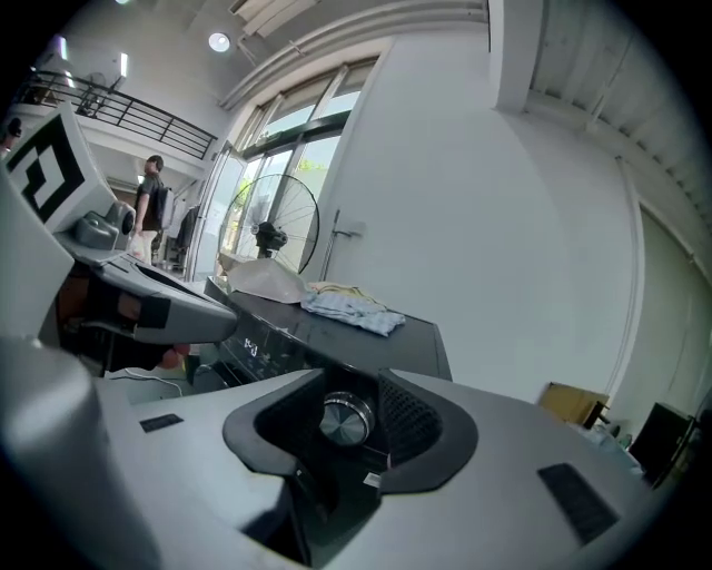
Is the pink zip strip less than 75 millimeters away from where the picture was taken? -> I can't answer that: there isn't a pink zip strip in the photo.
How far back from the lens is the dial (millimetres)? No need to be exact. Tell me briefly. -> 153 millimeters or so.
